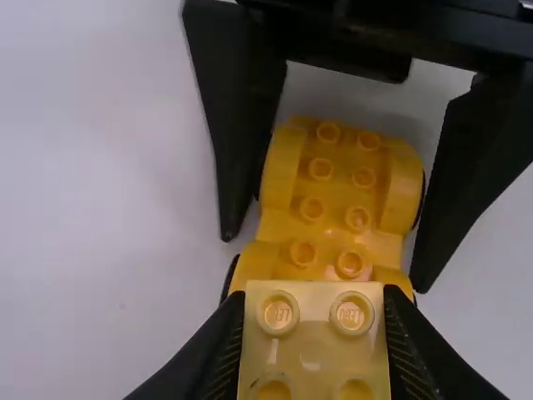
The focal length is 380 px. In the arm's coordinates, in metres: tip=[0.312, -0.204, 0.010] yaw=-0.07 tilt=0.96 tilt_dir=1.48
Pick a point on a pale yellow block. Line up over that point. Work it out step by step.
Pale yellow block: at (314, 348)
Going straight down, the gripper lands at: (315, 309)
Gap right in the picture ≈ 0.000 m
Gap up in the picture ≈ -0.009 m
Picture right, in the arm's axes = (cos(yaw), sin(yaw)) = (cos(-0.07), sin(-0.07)) = (0.998, -0.070)
Picture up, in the arm's axes = (-sin(yaw), cos(yaw)) = (0.070, 0.998)
Move = gap right × picture right + gap up × picture up = 0.000 × (0.998, -0.070) + (-0.009) × (0.070, 0.998) = (-0.001, -0.009) m
Goal = tip + move = (0.312, -0.204) + (-0.001, -0.009) = (0.311, -0.213) m
Distance to move = √((-0.001)² + (-0.009)²) = 0.009 m
Lined up before moving (within 0.02 m)? 0.009 < 0.02, so yes
